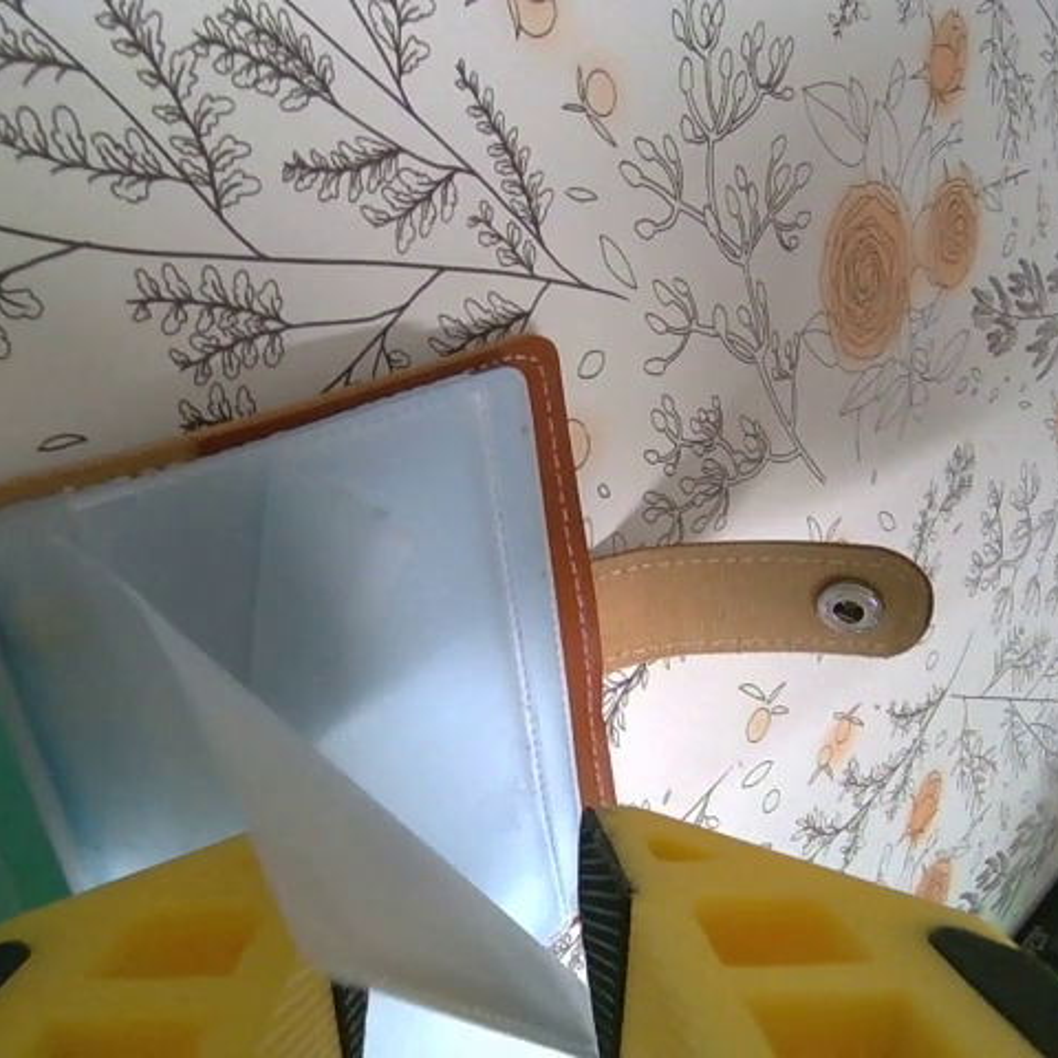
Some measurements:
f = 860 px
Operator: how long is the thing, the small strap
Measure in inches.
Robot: 2.0
